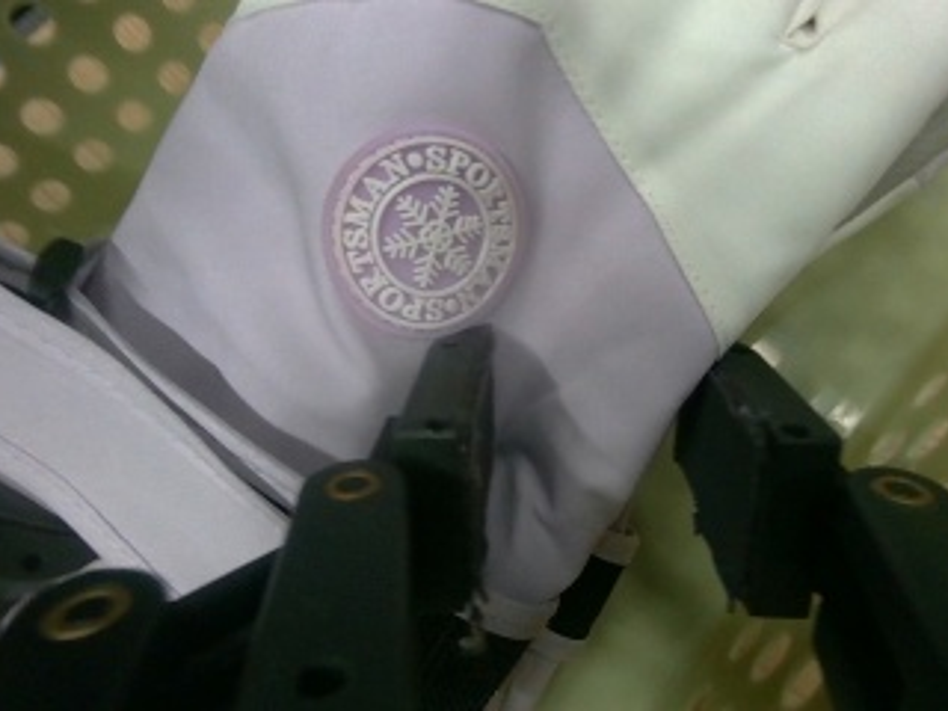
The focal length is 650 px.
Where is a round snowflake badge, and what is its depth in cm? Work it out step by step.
Location: (422, 199)
Endpoints: (423, 134), (423, 333)
Size in pixels = 333 - 134 = 199 px
Real size ≈ 2.6 cm
Depth = focal length * real size / size in pixels = 650 * 2.6 / 199 = 8.5 cm
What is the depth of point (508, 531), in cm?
9.5
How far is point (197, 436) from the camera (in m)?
0.092
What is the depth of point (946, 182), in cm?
15.3
